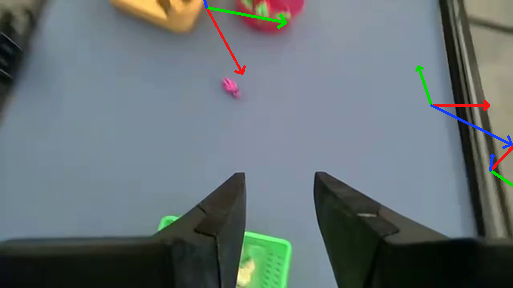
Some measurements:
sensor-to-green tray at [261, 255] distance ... 34.2 centimetres
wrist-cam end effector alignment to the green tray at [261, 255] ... left by 0.1 centimetres; down by 20.1 centimetres
